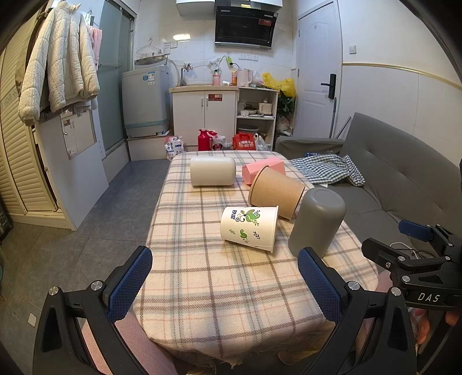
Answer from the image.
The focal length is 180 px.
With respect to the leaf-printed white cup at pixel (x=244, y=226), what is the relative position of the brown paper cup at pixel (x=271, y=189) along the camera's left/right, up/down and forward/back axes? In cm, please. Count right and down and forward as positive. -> 5.5, -5.4, 6.0
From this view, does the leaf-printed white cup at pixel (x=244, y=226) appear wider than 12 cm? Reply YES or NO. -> NO.
